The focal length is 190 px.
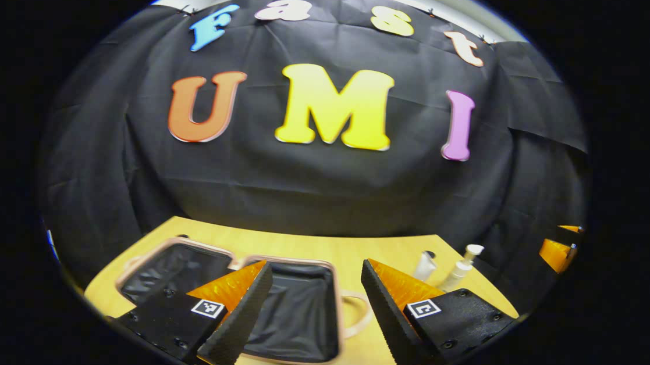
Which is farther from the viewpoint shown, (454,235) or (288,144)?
(454,235)

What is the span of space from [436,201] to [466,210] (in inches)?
7.86

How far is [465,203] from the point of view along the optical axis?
0.603 metres

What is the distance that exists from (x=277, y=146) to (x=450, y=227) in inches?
29.99

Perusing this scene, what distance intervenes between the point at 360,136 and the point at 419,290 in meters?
0.497

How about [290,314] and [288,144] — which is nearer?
[290,314]

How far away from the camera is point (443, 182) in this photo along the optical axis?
575 mm

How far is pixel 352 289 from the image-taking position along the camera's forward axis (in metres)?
0.369

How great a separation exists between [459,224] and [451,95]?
1.974 feet

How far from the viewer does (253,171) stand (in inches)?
21.05

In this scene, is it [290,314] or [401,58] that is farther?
[401,58]

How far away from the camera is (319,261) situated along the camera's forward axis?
0.394 metres

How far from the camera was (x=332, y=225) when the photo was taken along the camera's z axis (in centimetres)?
59.8

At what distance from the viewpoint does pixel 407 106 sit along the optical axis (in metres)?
0.508

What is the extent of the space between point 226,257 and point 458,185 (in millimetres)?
809

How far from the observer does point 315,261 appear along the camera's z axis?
39.2 cm

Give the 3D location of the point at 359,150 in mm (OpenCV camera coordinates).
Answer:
(104, -109, 533)

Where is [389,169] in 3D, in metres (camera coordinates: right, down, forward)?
(0.200, -0.047, 0.550)

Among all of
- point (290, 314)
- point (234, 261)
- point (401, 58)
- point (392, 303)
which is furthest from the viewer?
point (401, 58)

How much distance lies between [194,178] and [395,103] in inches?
28.79

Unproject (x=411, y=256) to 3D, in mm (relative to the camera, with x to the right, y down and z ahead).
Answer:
(281, 270, 509)

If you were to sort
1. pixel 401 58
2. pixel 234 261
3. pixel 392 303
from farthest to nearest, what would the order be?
pixel 401 58
pixel 234 261
pixel 392 303

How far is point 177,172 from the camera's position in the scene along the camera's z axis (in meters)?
0.516
